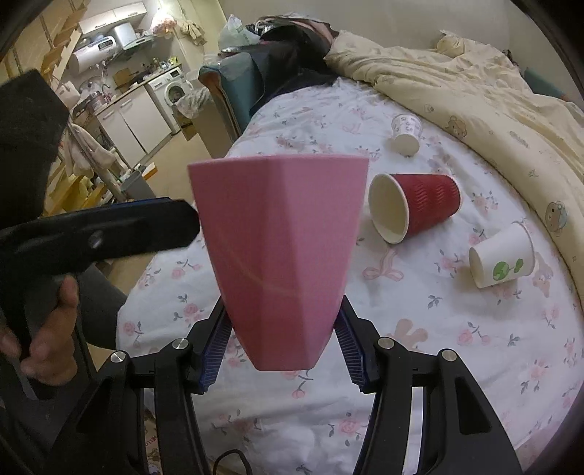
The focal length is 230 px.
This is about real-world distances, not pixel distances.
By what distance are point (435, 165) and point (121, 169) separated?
2606 millimetres

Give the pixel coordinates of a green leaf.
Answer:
(500, 270)

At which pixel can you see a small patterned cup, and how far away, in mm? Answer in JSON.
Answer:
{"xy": [407, 134], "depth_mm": 333}

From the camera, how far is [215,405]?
7.25 inches

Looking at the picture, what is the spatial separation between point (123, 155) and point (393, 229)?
260.3 cm

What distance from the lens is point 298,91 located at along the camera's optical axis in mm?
637

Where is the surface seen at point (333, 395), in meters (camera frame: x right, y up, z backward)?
(0.050, -0.148, -0.179)

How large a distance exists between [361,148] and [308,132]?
0.14m

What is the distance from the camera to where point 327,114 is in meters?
0.51

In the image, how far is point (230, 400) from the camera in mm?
188

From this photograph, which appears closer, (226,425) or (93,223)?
(93,223)

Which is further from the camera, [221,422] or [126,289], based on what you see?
[126,289]

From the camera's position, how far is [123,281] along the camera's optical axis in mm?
1057

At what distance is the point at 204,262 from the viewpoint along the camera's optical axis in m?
0.31

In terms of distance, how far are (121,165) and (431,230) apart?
2.62 m

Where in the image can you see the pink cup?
[278,255]

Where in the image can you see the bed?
(455, 346)

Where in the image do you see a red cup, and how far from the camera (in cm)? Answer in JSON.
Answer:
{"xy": [420, 205], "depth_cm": 22.0}

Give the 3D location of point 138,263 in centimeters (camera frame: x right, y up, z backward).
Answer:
(-83.6, -11.7, -111.2)

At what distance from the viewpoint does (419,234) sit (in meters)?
0.27

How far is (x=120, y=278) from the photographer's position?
108.2cm

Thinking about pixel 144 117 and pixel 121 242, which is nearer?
pixel 121 242
